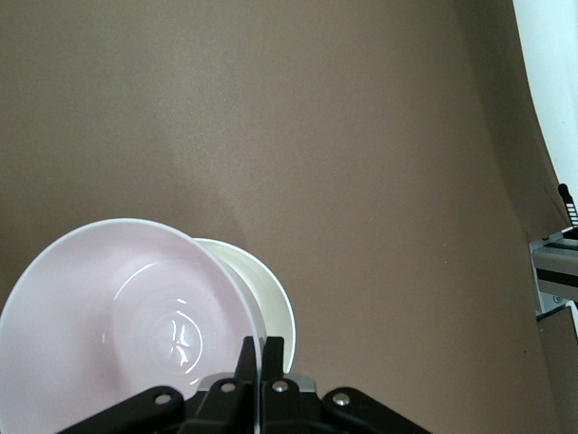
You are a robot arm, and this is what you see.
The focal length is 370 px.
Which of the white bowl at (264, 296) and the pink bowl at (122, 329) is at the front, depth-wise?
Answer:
pink bowl
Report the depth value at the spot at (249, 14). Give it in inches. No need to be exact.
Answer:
10
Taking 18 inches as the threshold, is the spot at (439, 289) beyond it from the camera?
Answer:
No
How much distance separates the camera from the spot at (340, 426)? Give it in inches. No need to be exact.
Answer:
4
